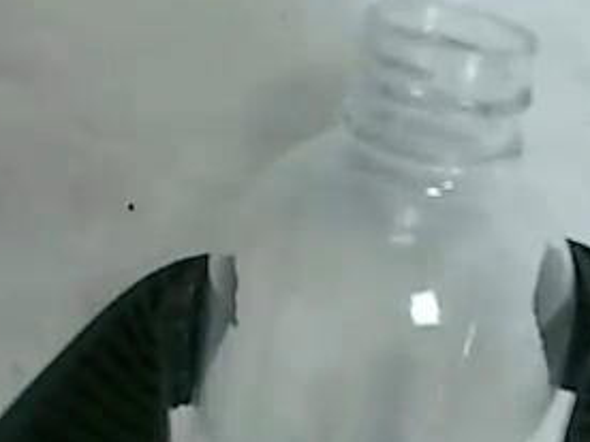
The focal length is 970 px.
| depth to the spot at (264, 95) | 5 in |
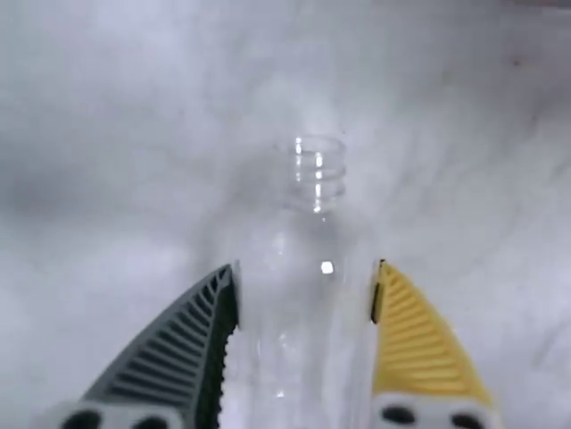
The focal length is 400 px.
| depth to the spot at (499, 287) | 5 in |
